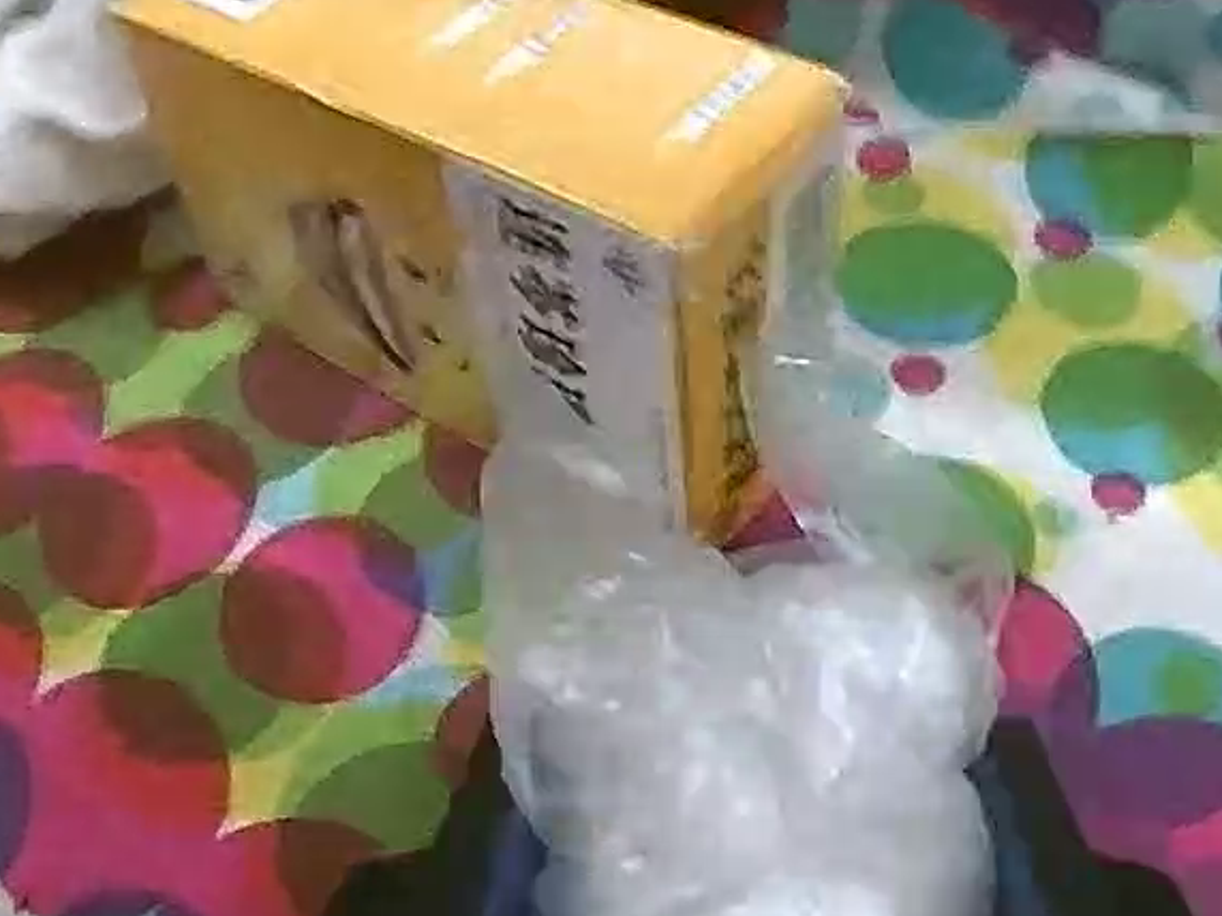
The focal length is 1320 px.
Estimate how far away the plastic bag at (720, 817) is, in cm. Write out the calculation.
True span ≈ 3.4 cm
Edge pixels: (538, 824), (979, 808)
Span in the image = √((979 − 538)² + (824 − 808)²) = 441 px
Depth = focal length × true span ÷ span in the image = 1320 × 3.4 ÷ 441 = 10.2 cm
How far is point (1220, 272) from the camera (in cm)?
17.5
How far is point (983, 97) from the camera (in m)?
0.189
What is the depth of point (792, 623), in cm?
10.4
